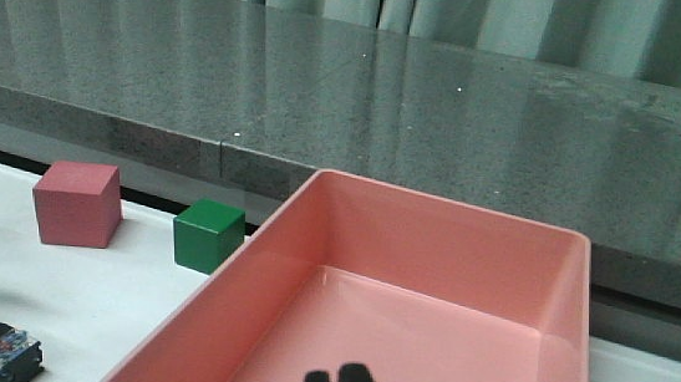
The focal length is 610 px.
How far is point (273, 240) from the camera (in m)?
0.468
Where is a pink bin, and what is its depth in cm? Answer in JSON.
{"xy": [535, 373], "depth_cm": 50.0}
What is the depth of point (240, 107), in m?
0.685
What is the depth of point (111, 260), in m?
0.574
